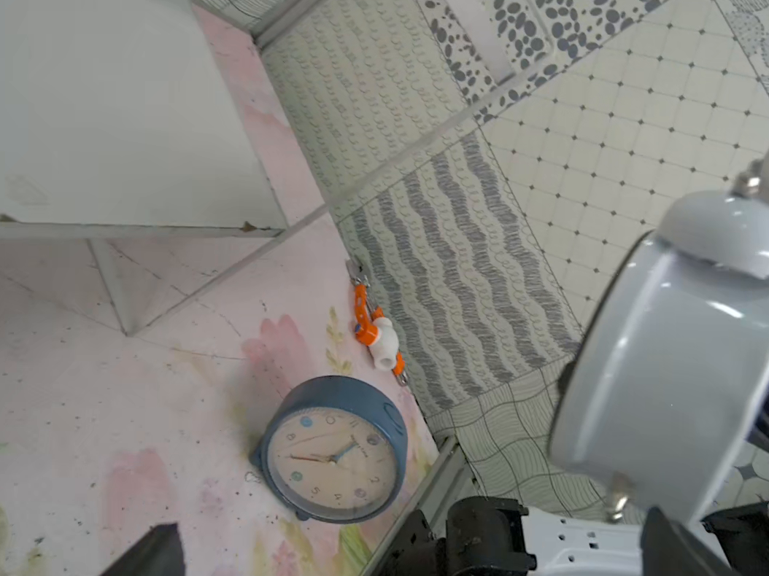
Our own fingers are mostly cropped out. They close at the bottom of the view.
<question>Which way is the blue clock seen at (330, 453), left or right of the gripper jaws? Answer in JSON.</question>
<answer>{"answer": "left"}</answer>
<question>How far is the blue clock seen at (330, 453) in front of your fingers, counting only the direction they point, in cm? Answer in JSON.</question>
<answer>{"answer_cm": 24.9}</answer>
